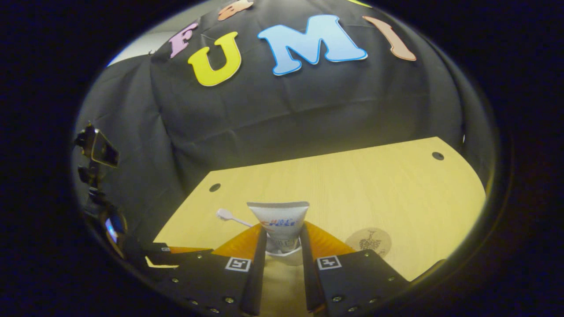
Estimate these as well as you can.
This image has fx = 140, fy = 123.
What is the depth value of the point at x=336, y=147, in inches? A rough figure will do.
About 21 inches.

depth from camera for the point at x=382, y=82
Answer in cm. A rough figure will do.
33 centimetres, roughly.

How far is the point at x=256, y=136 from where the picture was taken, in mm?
601 millimetres from the camera.

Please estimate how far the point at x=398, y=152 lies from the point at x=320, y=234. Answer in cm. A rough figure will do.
roughly 47 centimetres

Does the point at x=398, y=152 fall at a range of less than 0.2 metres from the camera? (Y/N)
N

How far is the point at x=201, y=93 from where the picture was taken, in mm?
Close to 518 millimetres.

